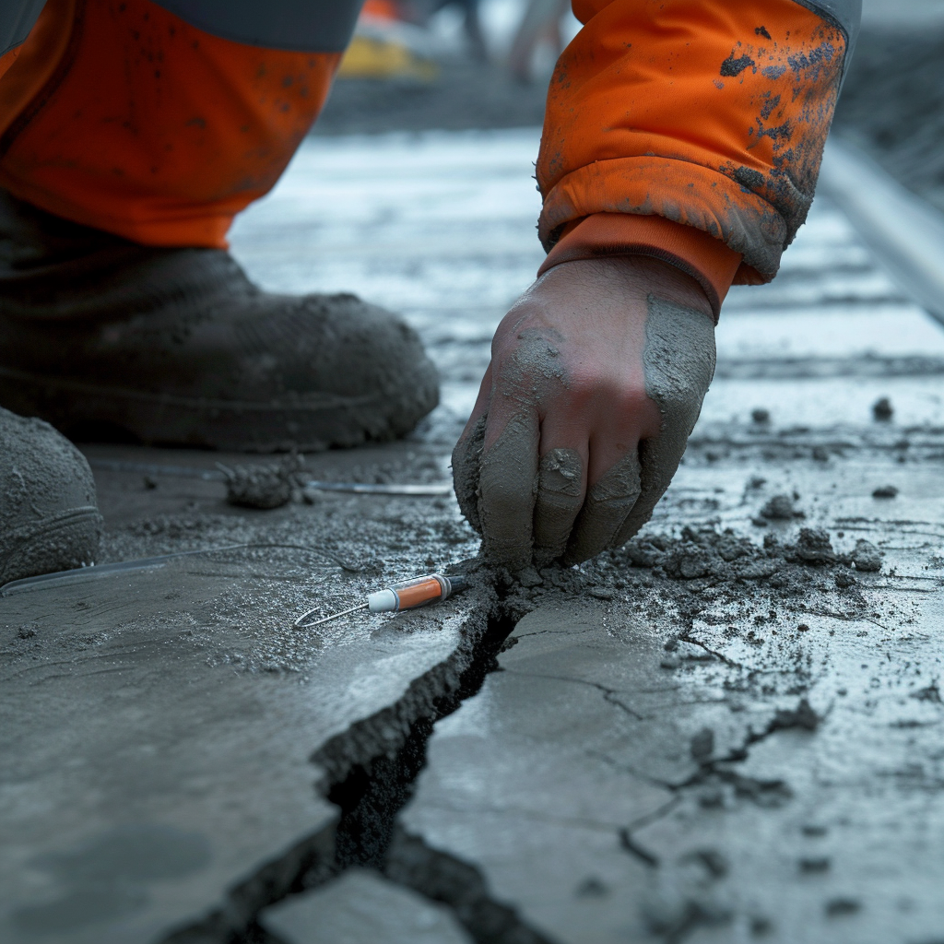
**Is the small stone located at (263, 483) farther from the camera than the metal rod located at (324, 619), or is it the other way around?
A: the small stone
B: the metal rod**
A

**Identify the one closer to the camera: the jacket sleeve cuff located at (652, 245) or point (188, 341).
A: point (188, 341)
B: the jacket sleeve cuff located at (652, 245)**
B

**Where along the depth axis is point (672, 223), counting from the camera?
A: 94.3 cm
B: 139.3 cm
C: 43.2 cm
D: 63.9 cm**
D

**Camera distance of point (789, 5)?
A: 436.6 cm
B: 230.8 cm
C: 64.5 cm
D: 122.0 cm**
C

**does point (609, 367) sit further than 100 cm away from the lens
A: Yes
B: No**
B

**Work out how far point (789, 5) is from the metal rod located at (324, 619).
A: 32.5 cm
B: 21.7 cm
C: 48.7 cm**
A

